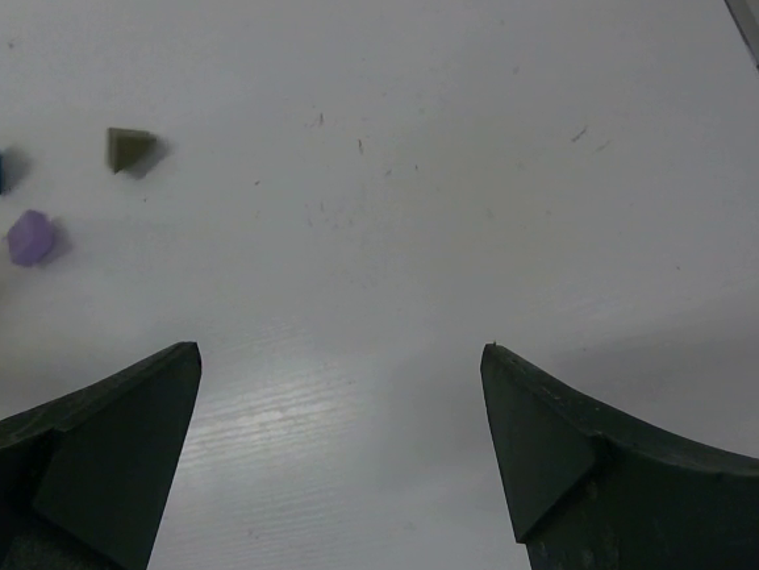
Would a finger opening of 2 cm be too small for the purple block at (32, 234)? Answer yes or no.
yes

Which direction must the purple block at (32, 234) be moved, horizontally, to be centred in the photograph?
right

